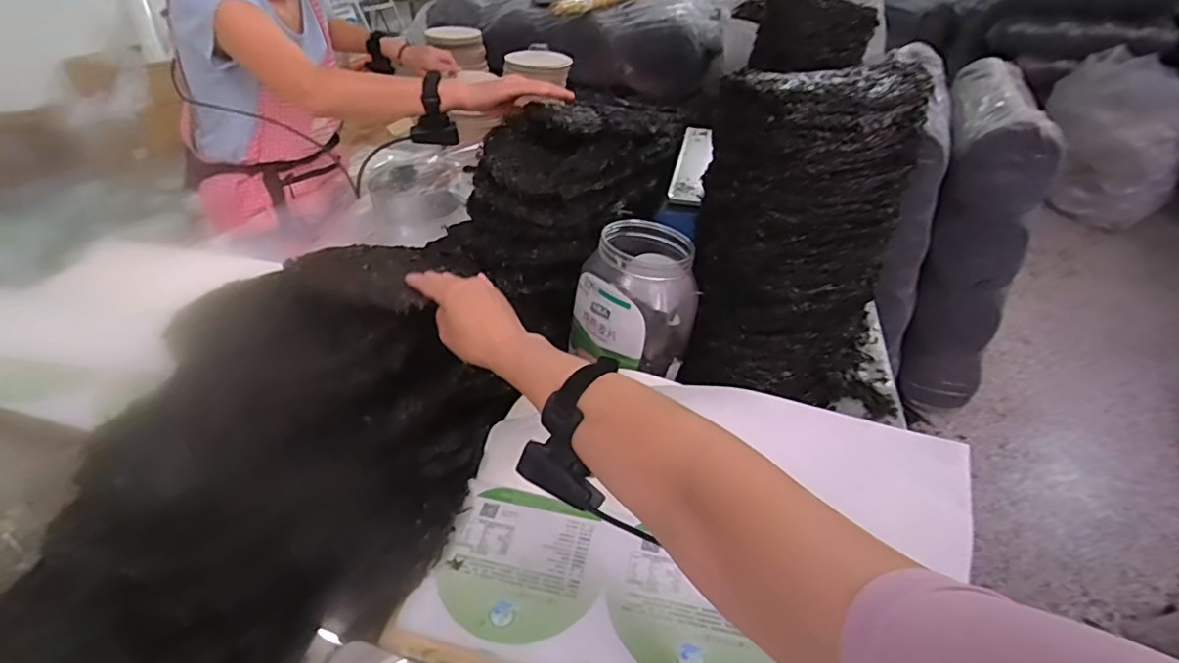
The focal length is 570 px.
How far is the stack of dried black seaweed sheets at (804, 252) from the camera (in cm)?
62.3
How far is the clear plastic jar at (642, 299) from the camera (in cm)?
67.2
